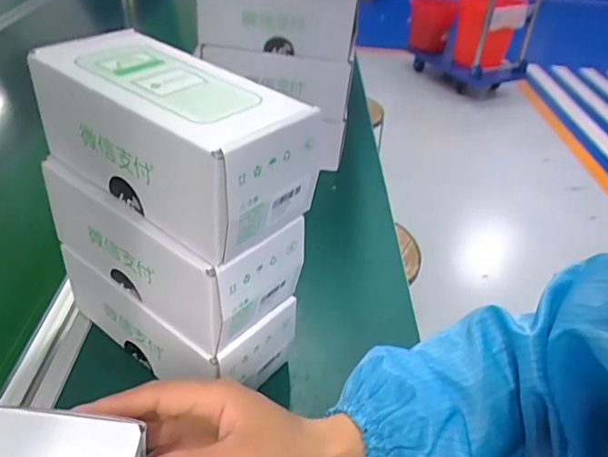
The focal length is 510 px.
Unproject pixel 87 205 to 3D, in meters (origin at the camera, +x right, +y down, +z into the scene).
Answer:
(-0.152, -0.016, 0.359)

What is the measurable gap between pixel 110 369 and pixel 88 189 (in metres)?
0.15

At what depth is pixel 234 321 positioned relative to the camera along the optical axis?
1.096ft

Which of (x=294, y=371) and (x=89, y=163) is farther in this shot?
(x=294, y=371)

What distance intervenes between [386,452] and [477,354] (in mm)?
102

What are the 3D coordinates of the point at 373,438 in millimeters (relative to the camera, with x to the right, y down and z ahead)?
(44, 134, 326)

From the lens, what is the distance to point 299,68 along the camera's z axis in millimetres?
822

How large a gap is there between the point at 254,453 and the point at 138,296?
15.0cm

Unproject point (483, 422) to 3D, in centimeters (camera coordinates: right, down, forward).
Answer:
(12.2, 13.2, 34.8)

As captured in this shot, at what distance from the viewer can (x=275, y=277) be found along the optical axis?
354 mm

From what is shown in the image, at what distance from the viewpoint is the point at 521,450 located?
0.37m

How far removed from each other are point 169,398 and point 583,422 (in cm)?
26.1

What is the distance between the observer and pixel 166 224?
31.8cm

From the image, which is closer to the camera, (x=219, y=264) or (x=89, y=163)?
(x=219, y=264)

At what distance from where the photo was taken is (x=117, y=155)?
315mm

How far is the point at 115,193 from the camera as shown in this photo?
34.2cm

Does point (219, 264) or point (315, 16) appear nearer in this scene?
point (219, 264)

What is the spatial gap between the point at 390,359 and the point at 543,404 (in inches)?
4.18

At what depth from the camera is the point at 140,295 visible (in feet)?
1.21

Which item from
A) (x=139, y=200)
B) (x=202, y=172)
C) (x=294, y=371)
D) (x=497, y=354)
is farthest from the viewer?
(x=294, y=371)

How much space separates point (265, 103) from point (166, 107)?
0.06m

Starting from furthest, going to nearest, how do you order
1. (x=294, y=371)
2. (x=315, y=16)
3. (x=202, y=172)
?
(x=315, y=16)
(x=294, y=371)
(x=202, y=172)

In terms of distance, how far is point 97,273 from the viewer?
0.40 m
